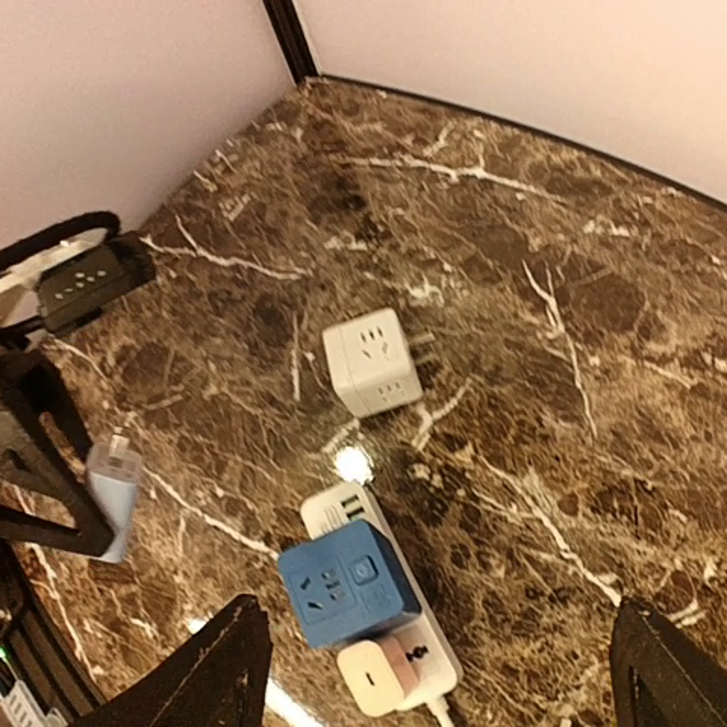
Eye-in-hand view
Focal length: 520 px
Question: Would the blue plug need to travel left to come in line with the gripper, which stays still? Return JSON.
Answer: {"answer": false}

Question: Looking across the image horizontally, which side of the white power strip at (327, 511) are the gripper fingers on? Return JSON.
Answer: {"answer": "right"}

